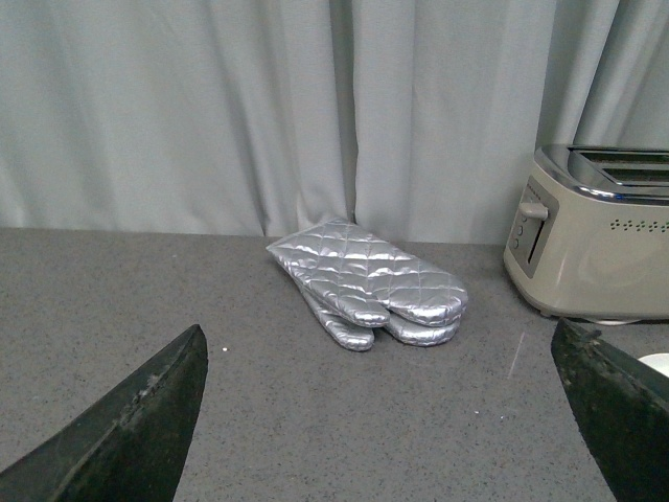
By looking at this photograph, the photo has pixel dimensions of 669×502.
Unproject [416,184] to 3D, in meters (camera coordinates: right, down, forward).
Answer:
(0.127, -0.112, 0.644)

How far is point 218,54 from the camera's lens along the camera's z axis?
54.9 centimetres

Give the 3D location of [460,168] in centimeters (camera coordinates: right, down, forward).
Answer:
(18.9, -13.2, 62.4)

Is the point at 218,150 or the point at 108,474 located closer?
the point at 108,474

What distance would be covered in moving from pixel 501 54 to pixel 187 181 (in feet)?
1.573

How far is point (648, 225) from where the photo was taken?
43.8 centimetres

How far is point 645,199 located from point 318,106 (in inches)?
15.70

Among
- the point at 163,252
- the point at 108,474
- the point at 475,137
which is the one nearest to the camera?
the point at 108,474

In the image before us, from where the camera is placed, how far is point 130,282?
0.576 m

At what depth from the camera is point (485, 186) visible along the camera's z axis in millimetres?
634

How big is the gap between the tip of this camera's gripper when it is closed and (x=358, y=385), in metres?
0.356

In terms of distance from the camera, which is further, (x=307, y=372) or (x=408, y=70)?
(x=408, y=70)

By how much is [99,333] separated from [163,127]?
0.987 feet

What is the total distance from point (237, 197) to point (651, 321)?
60.8 cm

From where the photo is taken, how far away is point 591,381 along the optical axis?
8.4 centimetres

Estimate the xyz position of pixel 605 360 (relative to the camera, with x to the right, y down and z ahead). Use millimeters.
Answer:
(53, 20, 81)

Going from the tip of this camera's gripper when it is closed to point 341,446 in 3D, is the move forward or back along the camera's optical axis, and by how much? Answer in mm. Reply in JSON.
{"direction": "forward", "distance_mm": 274}

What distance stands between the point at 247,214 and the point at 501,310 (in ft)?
1.342

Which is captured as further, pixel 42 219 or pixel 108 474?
pixel 42 219

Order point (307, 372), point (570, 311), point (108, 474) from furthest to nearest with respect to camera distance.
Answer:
point (570, 311) → point (307, 372) → point (108, 474)

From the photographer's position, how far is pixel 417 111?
1.907 feet

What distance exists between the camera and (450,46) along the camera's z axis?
1.750 feet

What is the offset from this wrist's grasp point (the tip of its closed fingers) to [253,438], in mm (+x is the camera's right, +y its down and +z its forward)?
(-84, 148, 278)

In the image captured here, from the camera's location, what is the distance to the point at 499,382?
1.464 feet

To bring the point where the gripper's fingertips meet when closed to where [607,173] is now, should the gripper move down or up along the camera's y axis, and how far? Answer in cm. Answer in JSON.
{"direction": "up", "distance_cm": 11.6}

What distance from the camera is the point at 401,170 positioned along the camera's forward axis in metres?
0.619

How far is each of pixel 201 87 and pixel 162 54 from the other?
0.061 meters
